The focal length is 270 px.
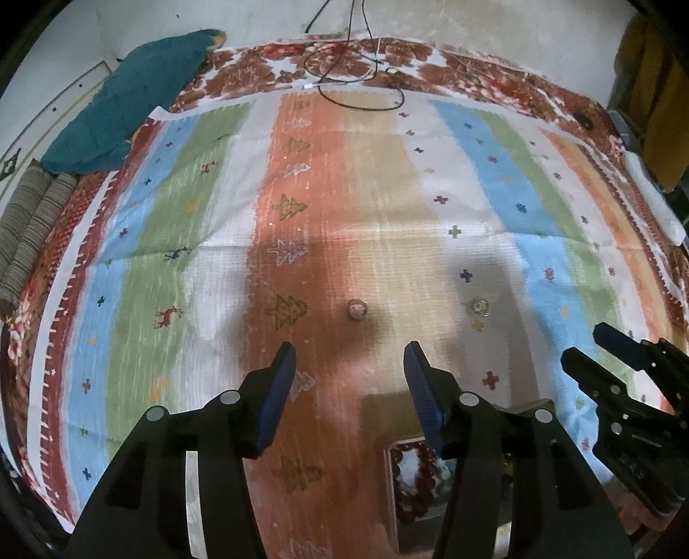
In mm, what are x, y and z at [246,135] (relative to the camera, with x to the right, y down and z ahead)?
(-169, -247, 385)

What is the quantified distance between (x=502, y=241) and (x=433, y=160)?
0.550ft

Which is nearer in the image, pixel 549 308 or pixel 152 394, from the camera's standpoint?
pixel 152 394

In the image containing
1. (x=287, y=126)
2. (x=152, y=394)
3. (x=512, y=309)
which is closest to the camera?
(x=152, y=394)

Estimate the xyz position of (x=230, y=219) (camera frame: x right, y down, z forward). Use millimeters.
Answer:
(-139, -73, 296)

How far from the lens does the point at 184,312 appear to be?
242 mm

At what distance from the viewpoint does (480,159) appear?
0.379m

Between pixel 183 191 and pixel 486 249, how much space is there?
42.3 centimetres

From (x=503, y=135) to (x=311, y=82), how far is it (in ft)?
1.469

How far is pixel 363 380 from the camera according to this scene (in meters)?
0.219

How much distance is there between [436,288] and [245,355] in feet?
0.659

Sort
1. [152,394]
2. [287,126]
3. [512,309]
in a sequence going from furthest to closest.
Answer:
[287,126]
[512,309]
[152,394]

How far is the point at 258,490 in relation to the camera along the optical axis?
0.162 m

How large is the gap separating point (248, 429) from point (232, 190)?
1.086 feet

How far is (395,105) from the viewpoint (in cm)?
44.6

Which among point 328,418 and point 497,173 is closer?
point 328,418

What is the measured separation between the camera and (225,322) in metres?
0.238

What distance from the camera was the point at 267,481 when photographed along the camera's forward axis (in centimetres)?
16.7

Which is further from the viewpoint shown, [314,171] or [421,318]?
[314,171]

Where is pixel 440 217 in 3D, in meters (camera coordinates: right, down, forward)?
(0.118, -0.077, 0.306)

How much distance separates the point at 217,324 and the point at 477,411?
0.237 meters

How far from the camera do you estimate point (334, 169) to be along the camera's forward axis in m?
0.344

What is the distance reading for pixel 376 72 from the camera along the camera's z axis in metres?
0.529
